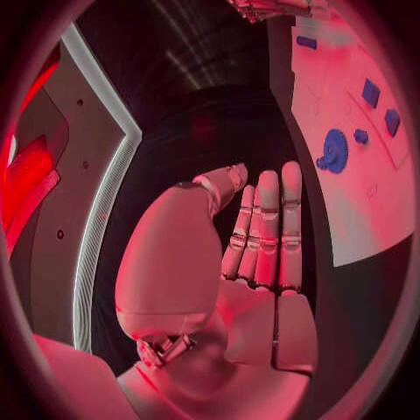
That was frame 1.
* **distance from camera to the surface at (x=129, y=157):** 1263 mm
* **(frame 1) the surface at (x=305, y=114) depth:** 228 mm
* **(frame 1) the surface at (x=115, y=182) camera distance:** 1097 mm
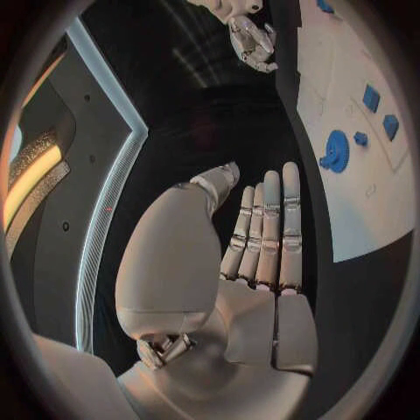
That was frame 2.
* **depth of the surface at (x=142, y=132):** 1408 mm
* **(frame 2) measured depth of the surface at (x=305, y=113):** 248 mm
